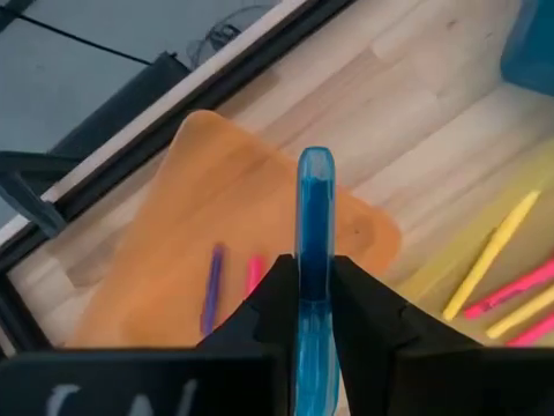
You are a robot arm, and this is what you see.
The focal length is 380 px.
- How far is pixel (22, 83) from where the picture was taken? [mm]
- About 1365 mm
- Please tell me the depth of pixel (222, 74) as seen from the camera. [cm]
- About 33.1 cm
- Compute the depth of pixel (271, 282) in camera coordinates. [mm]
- About 86 mm
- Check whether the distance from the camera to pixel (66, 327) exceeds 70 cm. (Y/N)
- N
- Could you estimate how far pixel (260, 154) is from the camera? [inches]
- About 13.4 in
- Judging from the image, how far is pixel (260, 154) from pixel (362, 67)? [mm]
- About 117 mm
